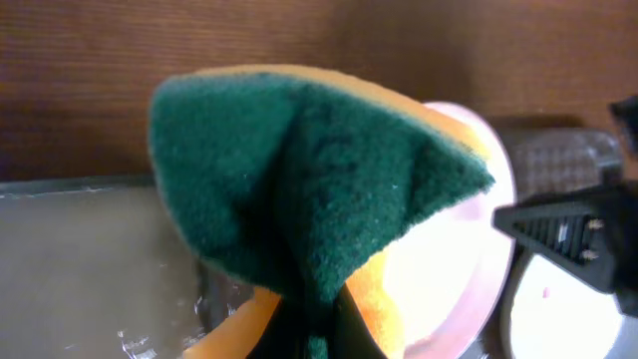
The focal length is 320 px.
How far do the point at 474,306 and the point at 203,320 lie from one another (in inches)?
8.24

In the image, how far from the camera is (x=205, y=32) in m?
0.201

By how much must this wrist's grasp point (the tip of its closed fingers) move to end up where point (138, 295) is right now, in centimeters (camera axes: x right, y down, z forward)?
(-10.4, 3.3, 9.0)

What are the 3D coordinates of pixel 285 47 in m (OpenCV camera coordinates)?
(-0.024, -0.090, 0.220)

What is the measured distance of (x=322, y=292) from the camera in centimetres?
7.7

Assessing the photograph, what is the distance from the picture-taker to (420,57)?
0.851 ft

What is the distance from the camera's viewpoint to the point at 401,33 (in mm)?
253

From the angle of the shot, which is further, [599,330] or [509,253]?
[599,330]

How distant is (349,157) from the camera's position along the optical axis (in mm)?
72

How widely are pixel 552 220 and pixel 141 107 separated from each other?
0.285 meters

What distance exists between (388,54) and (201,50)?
0.136m

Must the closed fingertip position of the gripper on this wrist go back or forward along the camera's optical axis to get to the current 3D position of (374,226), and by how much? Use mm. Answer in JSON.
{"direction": "back", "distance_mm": 21}

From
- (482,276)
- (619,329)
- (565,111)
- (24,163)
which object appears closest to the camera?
(24,163)

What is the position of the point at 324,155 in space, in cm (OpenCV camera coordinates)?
(0.1, -0.6, 7.3)

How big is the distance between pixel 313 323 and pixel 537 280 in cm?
31.0

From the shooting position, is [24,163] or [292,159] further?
[24,163]

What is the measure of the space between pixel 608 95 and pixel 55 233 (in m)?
0.504

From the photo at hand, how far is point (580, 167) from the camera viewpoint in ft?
1.079

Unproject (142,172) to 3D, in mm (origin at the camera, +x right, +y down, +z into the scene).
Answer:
(-104, -5, 188)

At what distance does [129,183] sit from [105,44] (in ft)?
0.265

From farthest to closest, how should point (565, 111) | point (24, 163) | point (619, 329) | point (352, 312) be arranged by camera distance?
point (619, 329) > point (565, 111) > point (24, 163) > point (352, 312)

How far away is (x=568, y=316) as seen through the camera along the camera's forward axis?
321mm

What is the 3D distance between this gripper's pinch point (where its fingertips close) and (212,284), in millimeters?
127

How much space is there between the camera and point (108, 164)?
183 mm

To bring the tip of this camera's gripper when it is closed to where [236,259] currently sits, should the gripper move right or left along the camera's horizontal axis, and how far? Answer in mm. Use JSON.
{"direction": "left", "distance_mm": 20}

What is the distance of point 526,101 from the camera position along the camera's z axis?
304 mm

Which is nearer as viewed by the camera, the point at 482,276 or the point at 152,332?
the point at 152,332
